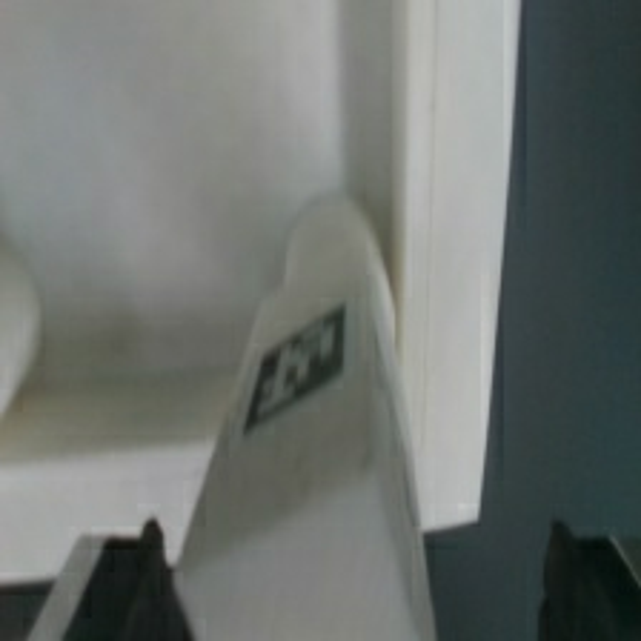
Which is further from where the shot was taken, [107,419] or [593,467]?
[593,467]

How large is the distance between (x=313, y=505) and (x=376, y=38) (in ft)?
0.322

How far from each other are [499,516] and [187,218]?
0.463 ft

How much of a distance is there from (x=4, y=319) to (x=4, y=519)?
0.036 meters

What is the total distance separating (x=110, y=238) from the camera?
0.148 meters

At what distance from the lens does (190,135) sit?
141 millimetres

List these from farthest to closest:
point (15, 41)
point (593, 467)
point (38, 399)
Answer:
1. point (593, 467)
2. point (38, 399)
3. point (15, 41)

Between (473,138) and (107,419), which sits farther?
(107,419)

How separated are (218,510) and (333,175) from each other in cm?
8.8

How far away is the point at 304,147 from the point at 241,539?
0.092 metres

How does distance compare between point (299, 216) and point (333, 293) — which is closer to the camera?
point (333, 293)

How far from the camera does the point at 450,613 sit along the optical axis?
7.96 inches

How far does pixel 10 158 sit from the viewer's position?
0.139m

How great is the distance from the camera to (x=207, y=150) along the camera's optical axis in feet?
0.467

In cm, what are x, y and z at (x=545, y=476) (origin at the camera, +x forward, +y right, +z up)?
(18.6, 9.0, -3.7)

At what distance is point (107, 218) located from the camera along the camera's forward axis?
0.146 meters

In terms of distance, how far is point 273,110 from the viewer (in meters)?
0.140

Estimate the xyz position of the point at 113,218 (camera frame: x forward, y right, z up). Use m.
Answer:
(0.146, -0.068, 0.018)

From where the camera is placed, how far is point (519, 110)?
147mm

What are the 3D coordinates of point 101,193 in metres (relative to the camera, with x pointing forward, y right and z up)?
(0.144, -0.071, 0.022)

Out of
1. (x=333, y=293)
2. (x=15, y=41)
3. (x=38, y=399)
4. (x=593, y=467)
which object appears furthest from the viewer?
(x=593, y=467)

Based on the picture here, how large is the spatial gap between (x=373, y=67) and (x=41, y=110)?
0.101 metres

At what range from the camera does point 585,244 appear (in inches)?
6.33
